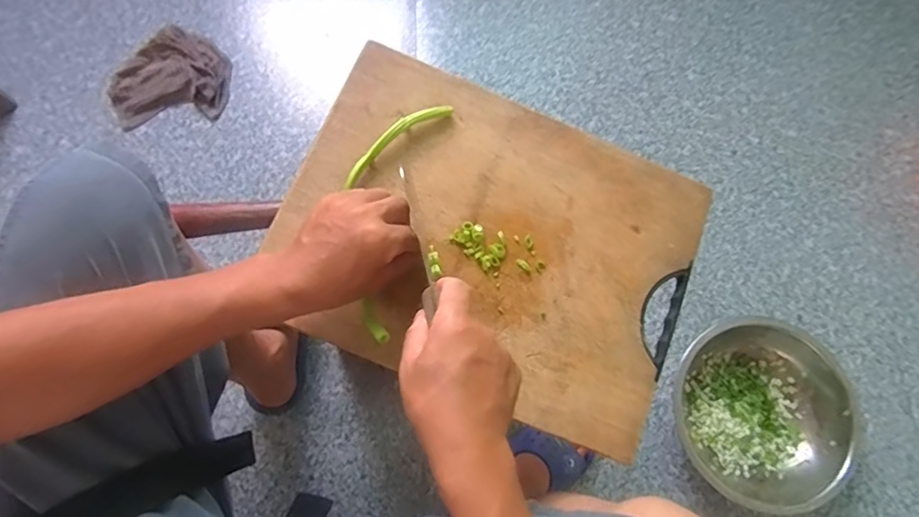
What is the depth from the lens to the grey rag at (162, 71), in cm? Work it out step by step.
Opposite edges: (111, 78), (230, 78)
Physical size across the view ≈ 21.0 cm
Apparent size = 230 − 111 = 119 px
Focal length ≈ 540 px
Distance = focal length × physical size ÷ apparent size = 540 × 21.0 ÷ 119 = 95.3 cm
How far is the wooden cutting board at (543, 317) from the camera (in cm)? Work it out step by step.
Opposite edges: (280, 212), (660, 374)
Physical size across the view ≈ 39.9 cm
Apparent size = √((660 − 280)² + (374 − 212)²) = 413 px
Distance = focal length × physical size ÷ apparent size = 540 × 39.9 ÷ 413 = 52.2 cm
